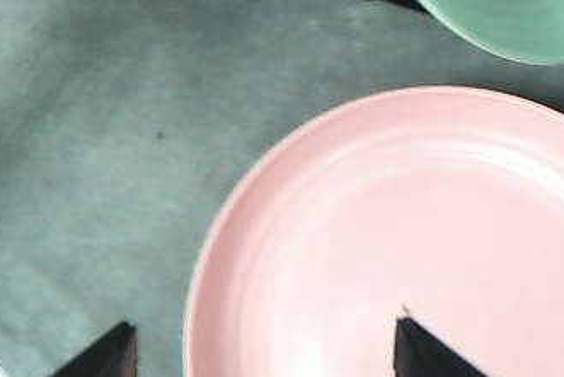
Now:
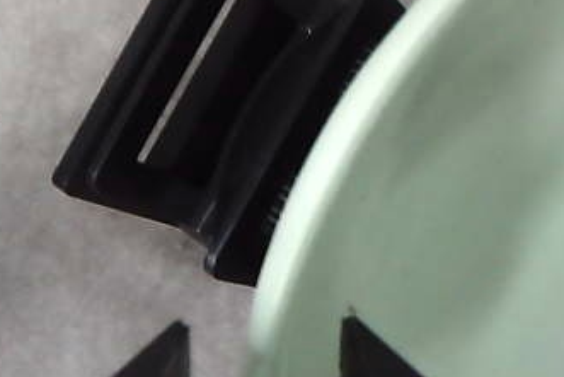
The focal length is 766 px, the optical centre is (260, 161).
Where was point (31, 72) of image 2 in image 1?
out of view
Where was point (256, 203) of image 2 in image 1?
out of view
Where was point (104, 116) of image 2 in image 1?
out of view
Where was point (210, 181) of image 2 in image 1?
out of view
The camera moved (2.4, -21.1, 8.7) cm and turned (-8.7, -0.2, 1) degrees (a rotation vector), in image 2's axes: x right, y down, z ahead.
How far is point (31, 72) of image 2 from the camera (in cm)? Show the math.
Same point in image 1: out of view, so can't triangulate
Depth by eye ~ 39.6 cm
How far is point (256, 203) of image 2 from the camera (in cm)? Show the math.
Same point in image 1: out of view, so can't triangulate
Depth by eye ~ 23.7 cm
